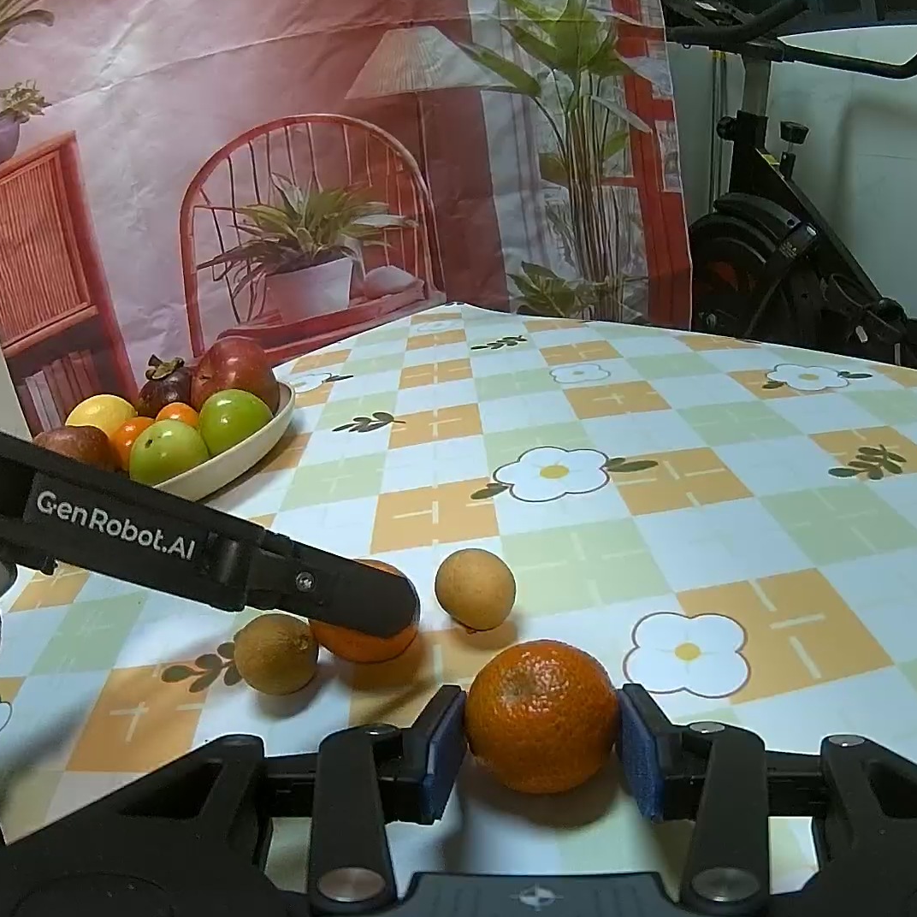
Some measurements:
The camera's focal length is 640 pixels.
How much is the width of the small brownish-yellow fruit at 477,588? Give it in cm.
2.7
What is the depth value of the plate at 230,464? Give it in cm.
31.3
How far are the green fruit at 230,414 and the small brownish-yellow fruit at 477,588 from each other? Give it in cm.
21.7
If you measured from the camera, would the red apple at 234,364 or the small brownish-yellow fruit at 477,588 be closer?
small brownish-yellow fruit
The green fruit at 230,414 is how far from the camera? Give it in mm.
324
